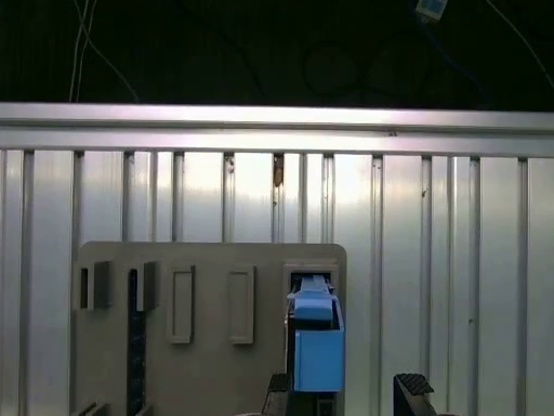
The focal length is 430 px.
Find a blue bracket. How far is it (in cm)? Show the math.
Location: (319, 346)
Edges: (294, 335), (343, 332)
Size in pixels = √((343 − 294)² + (335 − 332)²) = 49 px
Physical size ≈ 2.1 cm
Distance = focal length × physical size ÷ size in pixels = 430 × 2.1 ÷ 49 = 18.4 cm
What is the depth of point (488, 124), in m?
0.348
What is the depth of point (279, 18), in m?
1.199
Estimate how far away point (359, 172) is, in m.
0.348
